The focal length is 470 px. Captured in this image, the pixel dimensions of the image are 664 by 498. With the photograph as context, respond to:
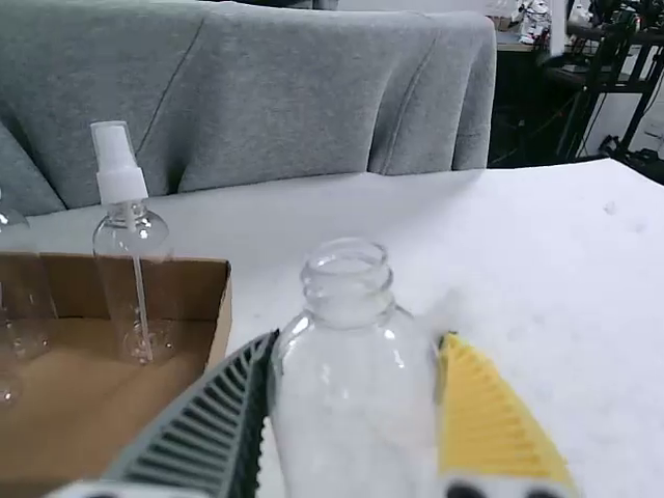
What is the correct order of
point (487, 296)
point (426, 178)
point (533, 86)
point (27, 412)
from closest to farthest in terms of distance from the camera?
point (27, 412) < point (487, 296) < point (426, 178) < point (533, 86)

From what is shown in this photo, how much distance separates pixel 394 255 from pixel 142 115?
26.3 cm

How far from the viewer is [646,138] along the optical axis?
2.066m

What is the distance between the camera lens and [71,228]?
1.393 feet

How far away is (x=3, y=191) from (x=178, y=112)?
16.6cm

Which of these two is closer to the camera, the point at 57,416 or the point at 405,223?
the point at 57,416

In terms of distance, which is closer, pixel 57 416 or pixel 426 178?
pixel 57 416

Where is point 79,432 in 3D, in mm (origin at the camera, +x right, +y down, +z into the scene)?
(-134, 96, 248)

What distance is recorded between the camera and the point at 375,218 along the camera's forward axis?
488 millimetres

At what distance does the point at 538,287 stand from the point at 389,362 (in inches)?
13.48

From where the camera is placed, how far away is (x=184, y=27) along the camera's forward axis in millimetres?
398

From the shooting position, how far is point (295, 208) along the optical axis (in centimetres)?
49.3

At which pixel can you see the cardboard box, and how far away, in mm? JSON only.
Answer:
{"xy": [76, 287], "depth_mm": 313}

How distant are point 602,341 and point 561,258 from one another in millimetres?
117

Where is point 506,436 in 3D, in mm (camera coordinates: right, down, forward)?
(33, 35, 88)

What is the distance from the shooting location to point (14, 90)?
38.9cm

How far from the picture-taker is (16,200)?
0.421 metres

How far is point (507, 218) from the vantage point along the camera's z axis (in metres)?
0.517
